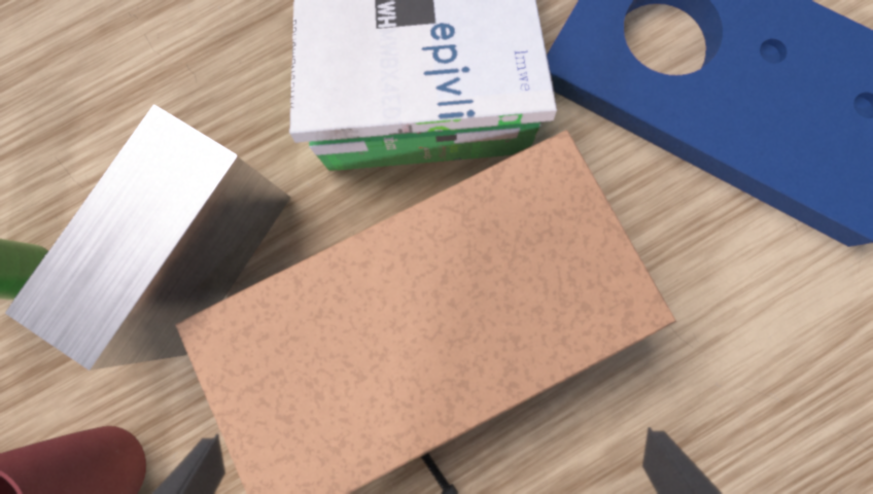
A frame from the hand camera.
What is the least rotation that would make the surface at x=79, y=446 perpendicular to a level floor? approx. 2°
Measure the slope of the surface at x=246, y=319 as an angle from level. approx. 0°
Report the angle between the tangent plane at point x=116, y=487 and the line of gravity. approx. 3°
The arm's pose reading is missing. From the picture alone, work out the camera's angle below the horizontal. approx. 82°
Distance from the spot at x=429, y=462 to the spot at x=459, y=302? approx. 73 mm
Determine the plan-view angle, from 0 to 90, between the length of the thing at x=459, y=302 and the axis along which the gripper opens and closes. approx. 26°
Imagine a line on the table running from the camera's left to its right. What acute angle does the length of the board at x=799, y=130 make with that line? approx. 30°
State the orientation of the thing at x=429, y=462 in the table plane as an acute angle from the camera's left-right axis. approx. 55°
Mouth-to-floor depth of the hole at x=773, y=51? approx. 4 mm
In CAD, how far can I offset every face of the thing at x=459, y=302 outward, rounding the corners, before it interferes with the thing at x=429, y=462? approx. 5 mm
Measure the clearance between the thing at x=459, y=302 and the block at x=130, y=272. approx. 6 mm
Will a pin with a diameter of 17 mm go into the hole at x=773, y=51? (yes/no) no
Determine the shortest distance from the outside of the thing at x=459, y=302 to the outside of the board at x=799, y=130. approx. 30 mm
